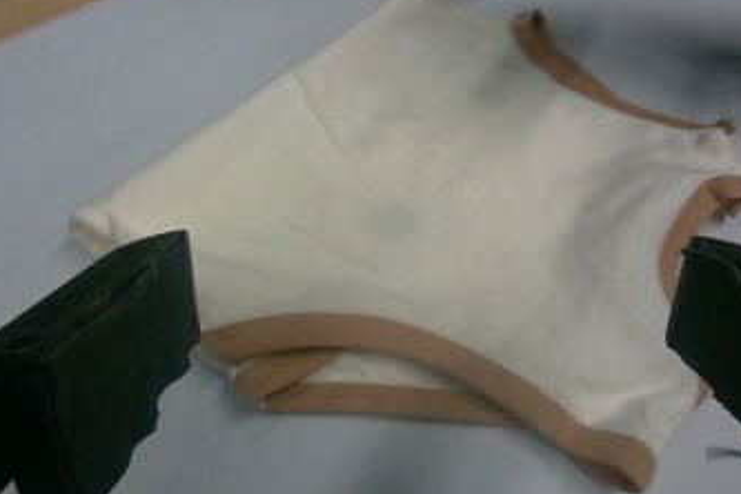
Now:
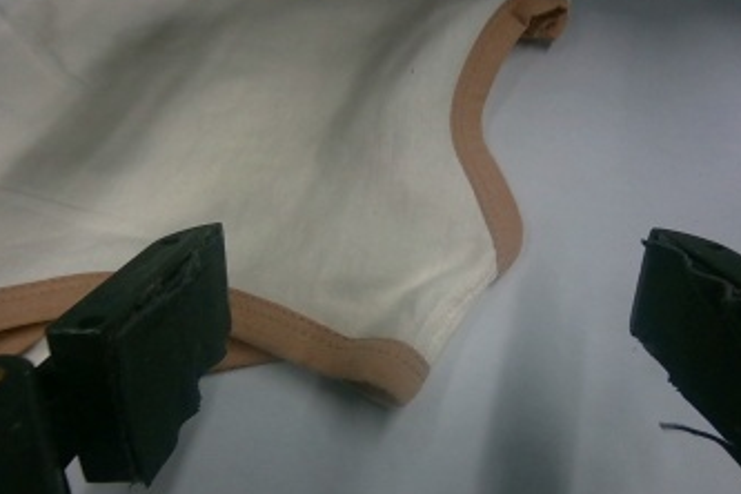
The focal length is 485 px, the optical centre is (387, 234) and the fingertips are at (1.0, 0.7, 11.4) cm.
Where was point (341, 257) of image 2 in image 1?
[584, 360]
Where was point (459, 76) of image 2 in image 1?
[667, 233]
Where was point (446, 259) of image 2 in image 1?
[661, 382]
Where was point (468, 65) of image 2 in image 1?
[674, 226]
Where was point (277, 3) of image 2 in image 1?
[506, 126]
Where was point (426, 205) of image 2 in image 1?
[650, 335]
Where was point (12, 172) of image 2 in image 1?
[300, 213]
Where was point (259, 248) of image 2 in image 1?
[511, 332]
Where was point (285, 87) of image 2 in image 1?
[519, 201]
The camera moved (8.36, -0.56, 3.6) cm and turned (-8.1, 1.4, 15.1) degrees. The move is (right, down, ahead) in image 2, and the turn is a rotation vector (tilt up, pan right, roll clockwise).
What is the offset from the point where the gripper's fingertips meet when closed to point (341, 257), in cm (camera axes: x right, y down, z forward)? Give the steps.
Same point in image 1: (584, 360)
Lens distortion: small
Without the rotation = (584, 360) rotated by (8.1, -1.4, -15.1) degrees = (583, 237)
Parallax in x = 583 − 341 = 242 px
Pixels from centre = 583 − 387 = 196 px
Depth = (focal length × move right − pixels from centre × move ahead) ÷ parallax = (485 × 8.36 − 196 × 3.6) ÷ 242 = (4054.6 − 705.6) ÷ 242 = 3349 ÷ 242 = 13.8 cm
Right of the camera = (x − centre x) × depth ÷ focal length = (341 − 387) × 13.8 ÷ 485 = -1.3 cm
Down from the camera = (y − centre y) × depth ÷ focal length = (257 − 234) × 13.8 ÷ 485 = 0.7 cm
From the fingertips = (right, down, depth) − fingertips = (-1.3, 0.7, 13.8) − (1.0, 0.7, 11.4) = (-2.3, 0.0, 2.4) cm
Would the fingertips close on that exact spot? no
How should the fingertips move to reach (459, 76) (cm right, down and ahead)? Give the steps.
Same point in image 1: (667, 233)
Lens distortion: small
Without the rotation = (667, 233) rotated by (8.1, -1.4, -15.1) degrees = (638, 93)
Parallax in x = 638 − 459 = 179 px
Pixels from centre = 638 − 387 = 251 px
Depth = (focal length × move right − pixels from centre × move ahead) ÷ parallax = (485 × 8.36 − 251 × 3.6) ÷ 179 = (4054.6 − 903.6) ÷ 179 = 3151 ÷ 179 = 17.6 cm
Right of the camera = (x − centre x) × depth ÷ focal length = (459 − 387) × 17.6 ÷ 485 = 2.6 cm
Down from the camera = (y − centre y) × depth ÷ focal length = (76 − 234) × 17.6 ÷ 485 = -5.7 cm
From the fingertips = (right, down, depth) − fingertips = (2.6, -5.7, 17.6) − (1.0, 0.7, 11.4) = (1.6, -6.4, 6.2) cm
Would the fingertips close on that exact spot? no
